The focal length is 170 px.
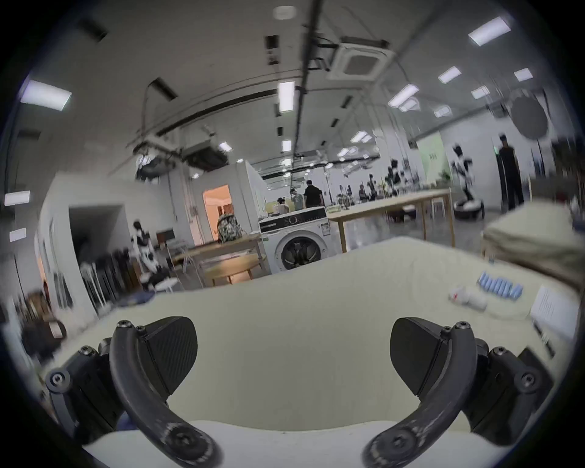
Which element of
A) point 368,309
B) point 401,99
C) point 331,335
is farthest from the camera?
point 401,99

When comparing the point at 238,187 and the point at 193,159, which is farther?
the point at 238,187

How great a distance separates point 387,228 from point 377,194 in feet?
9.06

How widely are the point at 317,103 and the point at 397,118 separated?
3420mm

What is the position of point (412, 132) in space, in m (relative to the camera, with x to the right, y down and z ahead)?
(5.202, -4.417, 5.454)

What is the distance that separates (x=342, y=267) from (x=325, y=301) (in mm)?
290

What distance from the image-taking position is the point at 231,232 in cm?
164.6

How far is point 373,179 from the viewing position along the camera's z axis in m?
6.18

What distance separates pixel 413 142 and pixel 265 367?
8516 millimetres

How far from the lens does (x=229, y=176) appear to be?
608.9cm

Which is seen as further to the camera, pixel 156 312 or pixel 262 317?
pixel 156 312

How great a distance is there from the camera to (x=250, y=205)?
20.728ft

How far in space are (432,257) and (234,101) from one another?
177.94 inches

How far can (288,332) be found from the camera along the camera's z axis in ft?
1.48

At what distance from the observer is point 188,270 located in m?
4.25

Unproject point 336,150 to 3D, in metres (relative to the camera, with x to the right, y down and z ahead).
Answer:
(2.291, -4.359, 8.245)

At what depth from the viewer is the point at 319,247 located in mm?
1513

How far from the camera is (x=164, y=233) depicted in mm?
4598

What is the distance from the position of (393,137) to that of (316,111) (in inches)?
148.99

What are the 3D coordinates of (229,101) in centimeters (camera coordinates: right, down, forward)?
(-146.2, -310.8, 309.5)

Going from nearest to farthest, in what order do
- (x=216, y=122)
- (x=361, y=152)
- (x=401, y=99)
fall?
(x=401, y=99)
(x=216, y=122)
(x=361, y=152)

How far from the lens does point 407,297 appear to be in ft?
1.43

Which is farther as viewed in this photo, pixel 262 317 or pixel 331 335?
pixel 262 317
